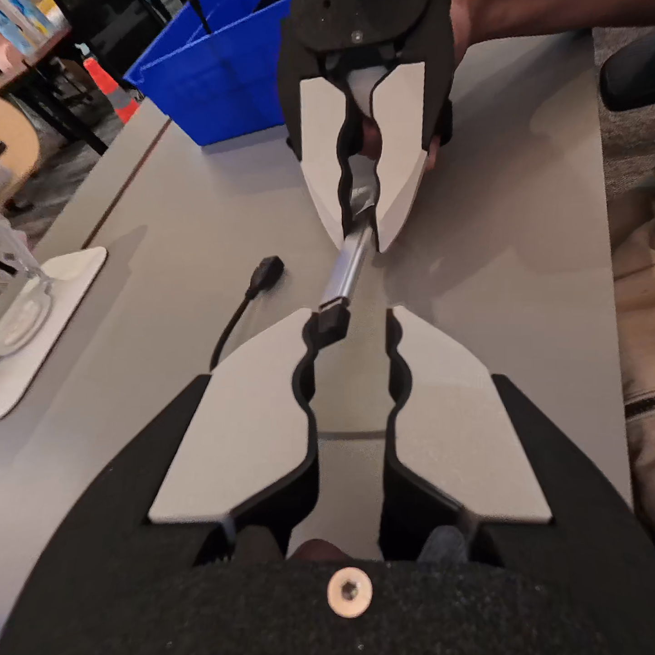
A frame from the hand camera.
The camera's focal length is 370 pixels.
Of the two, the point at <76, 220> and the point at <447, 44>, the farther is the point at <76, 220>.
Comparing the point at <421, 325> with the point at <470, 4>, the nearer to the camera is the point at <421, 325>.
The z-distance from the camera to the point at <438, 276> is 228 millimetres.
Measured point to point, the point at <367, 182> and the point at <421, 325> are 230 millimetres apart.
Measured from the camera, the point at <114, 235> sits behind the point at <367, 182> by 199 millimetres.
